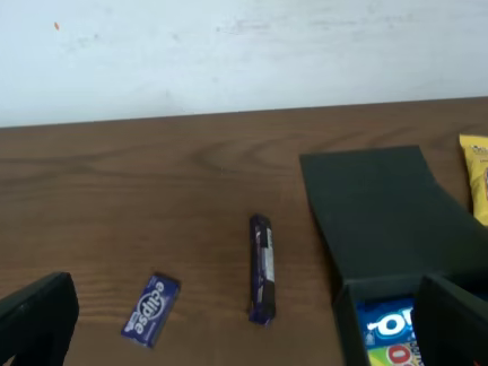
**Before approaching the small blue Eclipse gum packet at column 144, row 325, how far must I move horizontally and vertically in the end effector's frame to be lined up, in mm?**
113 mm to the left, then 282 mm down

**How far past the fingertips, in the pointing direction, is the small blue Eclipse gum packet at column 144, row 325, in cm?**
approx. 22.5 cm

